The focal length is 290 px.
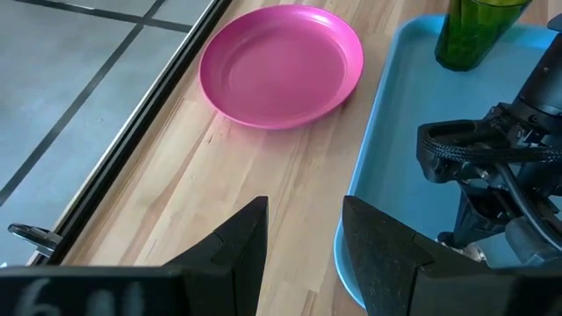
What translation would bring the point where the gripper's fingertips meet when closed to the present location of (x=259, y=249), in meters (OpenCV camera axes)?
(-0.017, 0.008, -0.025)

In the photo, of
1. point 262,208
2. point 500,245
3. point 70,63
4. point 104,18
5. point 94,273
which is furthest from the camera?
point 104,18

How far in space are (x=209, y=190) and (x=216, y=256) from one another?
33.3 cm

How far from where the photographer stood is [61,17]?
2.100 meters

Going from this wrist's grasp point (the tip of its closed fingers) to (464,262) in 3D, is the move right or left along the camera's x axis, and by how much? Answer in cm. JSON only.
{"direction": "right", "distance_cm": 2.8}

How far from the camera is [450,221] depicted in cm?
32.7

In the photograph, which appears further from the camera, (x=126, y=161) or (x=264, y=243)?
(x=126, y=161)

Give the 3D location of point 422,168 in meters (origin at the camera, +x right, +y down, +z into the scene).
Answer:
(0.118, 0.006, 0.239)

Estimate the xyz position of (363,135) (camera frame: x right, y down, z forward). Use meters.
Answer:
(0.111, -0.034, 0.394)

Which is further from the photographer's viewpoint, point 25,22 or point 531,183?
point 25,22

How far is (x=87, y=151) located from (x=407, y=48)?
164.8cm

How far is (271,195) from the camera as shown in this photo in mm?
370

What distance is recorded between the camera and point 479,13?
1.116 feet

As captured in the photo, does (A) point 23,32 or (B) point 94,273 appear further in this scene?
(A) point 23,32

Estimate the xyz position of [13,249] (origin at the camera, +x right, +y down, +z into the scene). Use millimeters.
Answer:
(-1260, 418, 1319)

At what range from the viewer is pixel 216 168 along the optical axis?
39.7cm

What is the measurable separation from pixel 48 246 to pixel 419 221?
1.476 feet

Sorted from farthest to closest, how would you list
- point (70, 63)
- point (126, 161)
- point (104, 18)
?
point (104, 18) → point (70, 63) → point (126, 161)

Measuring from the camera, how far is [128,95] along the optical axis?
166.5cm

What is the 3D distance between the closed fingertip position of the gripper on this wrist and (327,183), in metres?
0.263

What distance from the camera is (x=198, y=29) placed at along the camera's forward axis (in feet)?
1.692

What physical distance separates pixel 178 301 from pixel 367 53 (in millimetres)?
490

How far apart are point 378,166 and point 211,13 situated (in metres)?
0.418

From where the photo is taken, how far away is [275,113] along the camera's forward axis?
420mm

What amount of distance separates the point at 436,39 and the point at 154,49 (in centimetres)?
181.4

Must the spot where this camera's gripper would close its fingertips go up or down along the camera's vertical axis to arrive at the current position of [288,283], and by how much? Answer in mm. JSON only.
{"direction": "down", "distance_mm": 120}

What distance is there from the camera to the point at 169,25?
1.912 metres
